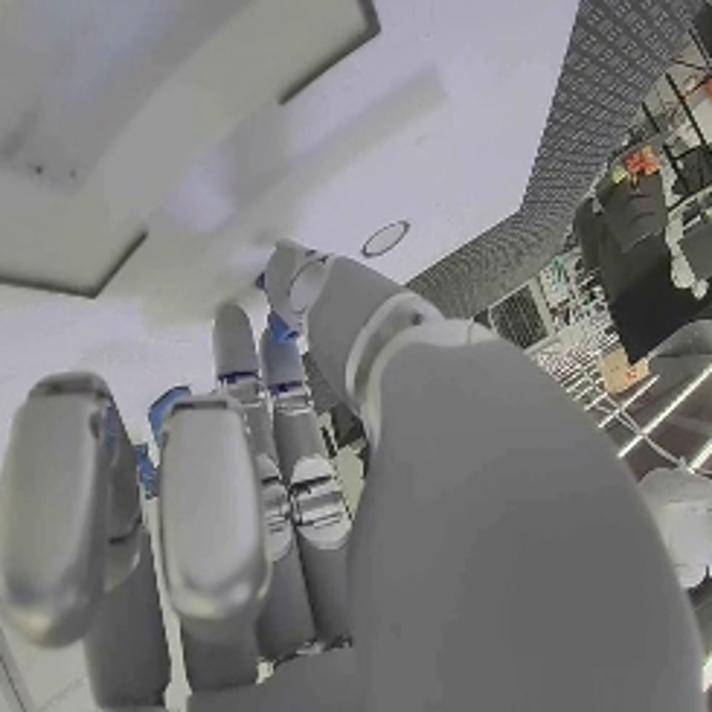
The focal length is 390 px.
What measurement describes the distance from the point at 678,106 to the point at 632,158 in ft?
2.293

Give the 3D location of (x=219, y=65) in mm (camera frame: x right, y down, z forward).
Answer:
(-19, -33, 49)

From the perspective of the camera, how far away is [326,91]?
0.257 feet

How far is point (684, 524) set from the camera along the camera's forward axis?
1.109ft

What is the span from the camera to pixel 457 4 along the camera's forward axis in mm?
72

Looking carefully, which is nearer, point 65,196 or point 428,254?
point 65,196

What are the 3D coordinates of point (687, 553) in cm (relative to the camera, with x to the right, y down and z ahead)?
(39.0, 17.8, 33.5)

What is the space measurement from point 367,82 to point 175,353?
0.112 metres

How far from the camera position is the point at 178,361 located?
16.0 centimetres

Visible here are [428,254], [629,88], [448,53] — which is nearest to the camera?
[448,53]

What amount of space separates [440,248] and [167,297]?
0.153 meters

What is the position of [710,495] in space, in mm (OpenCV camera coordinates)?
(409, 119, 326)

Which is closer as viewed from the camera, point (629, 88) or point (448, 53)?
point (448, 53)

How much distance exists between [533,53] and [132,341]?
14.7 cm

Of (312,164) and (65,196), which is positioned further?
(312,164)

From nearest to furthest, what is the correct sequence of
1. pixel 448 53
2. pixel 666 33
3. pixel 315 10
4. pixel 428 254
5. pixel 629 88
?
1. pixel 315 10
2. pixel 448 53
3. pixel 666 33
4. pixel 629 88
5. pixel 428 254

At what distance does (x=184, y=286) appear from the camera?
117mm

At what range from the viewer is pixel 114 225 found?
0.203 feet

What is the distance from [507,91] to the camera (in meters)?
0.111

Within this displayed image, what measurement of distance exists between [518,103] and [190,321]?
131 millimetres

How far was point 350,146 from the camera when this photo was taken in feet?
0.326

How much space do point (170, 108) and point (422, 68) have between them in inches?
2.40

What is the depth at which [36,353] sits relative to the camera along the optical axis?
0.312ft
